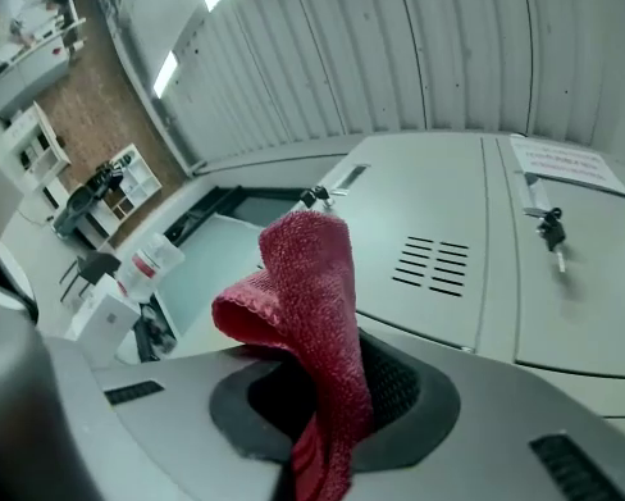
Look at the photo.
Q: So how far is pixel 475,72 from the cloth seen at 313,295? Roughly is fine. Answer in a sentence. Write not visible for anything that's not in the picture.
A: I get 152 cm.
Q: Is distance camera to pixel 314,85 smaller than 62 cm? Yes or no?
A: no
